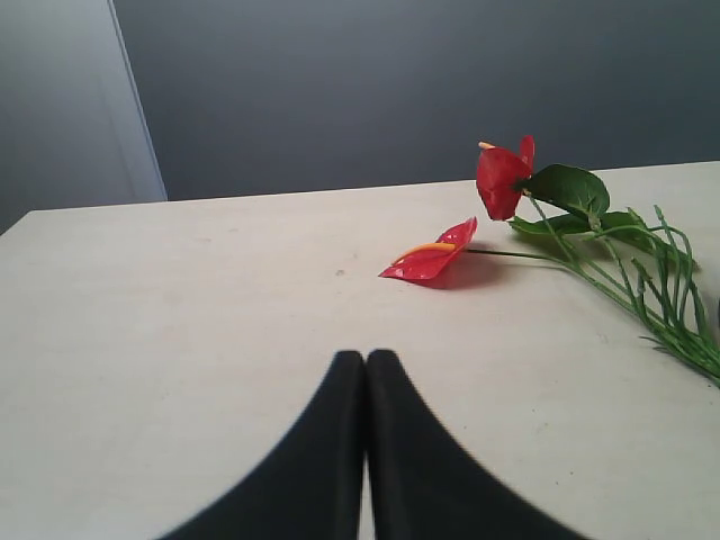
estimated depth of the surface at (x=397, y=99): 103.8 cm
estimated depth of the surface at (x=707, y=221): 59.3 cm
estimated depth of the surface at (x=60, y=422): 39.4 cm
estimated depth of the surface at (x=630, y=404): 36.9 cm
estimated depth of the surface at (x=356, y=178): 112.2 cm
